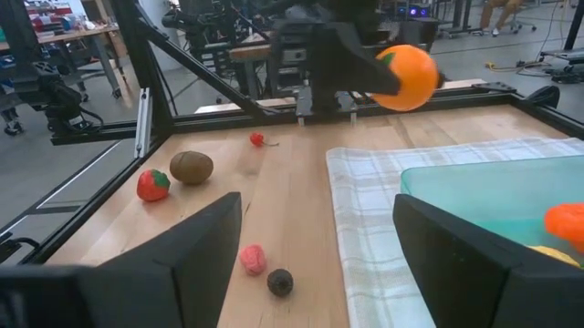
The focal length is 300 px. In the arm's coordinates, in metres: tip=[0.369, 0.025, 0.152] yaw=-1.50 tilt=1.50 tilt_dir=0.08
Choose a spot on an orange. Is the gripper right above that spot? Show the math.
Orange: pixel (408, 60)
Going straight down, the gripper lands: below the image
Error right in the image: about 0.090 m
Error up in the image: about 0.164 m
Image right, in the arm's axes = (cos(yaw), sin(yaw)) = (cos(-1.50), sin(-1.50)) = (0.071, -0.997)
Image up, in the arm's axes = (-sin(yaw), cos(yaw)) = (0.997, 0.071)
Move = error right * image right + error up * image up = 0.090 * (0.071, -0.997) + 0.164 * (0.997, 0.071) = (0.170, -0.078) m
New position = tip + move = (0.369, 0.025) + (0.170, -0.078) = (0.539, -0.053) m
Length of the move = sqrt(0.170^2 + (-0.078)^2) = 0.187 m
Lined up (within 0.02 m)? 0.187 >= 0.02, so no
